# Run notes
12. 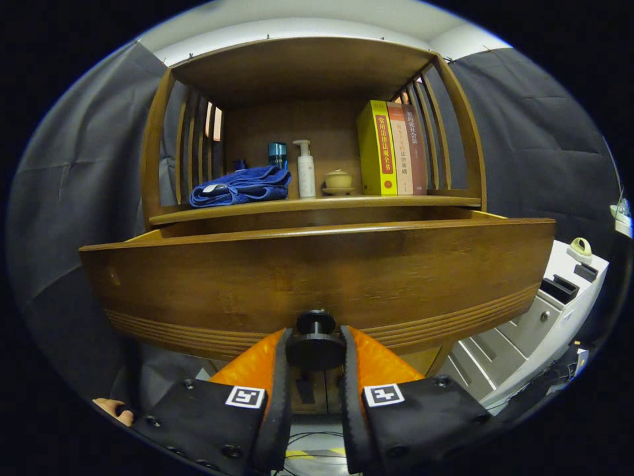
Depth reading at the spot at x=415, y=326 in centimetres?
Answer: 15.5 cm
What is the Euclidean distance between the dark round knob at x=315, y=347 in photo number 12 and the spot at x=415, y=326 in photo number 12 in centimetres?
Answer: 9.8 cm
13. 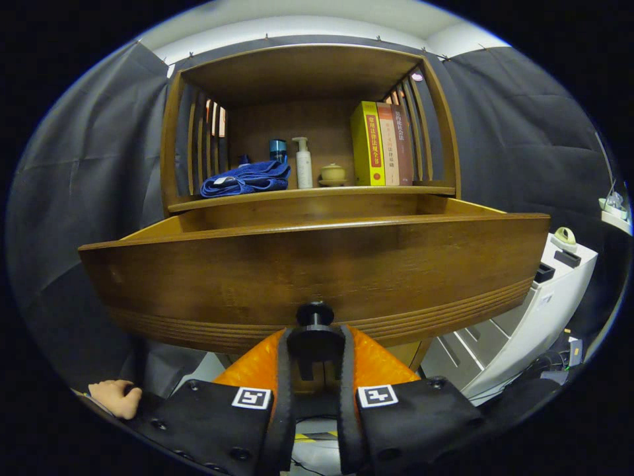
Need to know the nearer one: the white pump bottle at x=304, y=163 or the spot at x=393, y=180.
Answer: the spot at x=393, y=180
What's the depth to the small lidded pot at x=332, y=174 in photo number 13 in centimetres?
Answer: 59.8 cm
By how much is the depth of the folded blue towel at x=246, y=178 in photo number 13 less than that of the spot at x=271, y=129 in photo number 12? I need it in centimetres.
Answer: 16.6 cm
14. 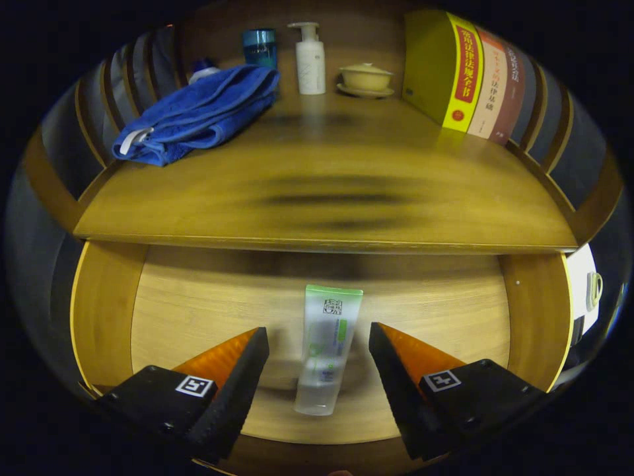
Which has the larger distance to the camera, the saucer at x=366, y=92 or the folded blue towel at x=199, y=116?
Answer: the saucer
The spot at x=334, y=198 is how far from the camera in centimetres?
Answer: 12.6 cm
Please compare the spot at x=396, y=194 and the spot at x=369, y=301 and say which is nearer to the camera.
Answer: the spot at x=396, y=194
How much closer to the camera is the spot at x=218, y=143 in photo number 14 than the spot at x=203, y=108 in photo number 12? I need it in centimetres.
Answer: 25.0 cm
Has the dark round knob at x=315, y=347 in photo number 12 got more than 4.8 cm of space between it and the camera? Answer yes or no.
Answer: yes
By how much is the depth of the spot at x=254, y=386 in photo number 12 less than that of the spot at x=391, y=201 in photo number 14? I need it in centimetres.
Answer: 5.2 cm
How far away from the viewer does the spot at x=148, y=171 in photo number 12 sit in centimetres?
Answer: 26.8 cm
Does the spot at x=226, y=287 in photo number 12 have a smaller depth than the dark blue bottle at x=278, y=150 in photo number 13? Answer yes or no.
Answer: yes
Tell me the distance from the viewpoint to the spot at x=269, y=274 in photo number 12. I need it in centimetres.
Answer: 14.3 cm
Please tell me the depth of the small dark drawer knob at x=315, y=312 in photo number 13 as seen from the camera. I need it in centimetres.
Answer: 14.9 cm
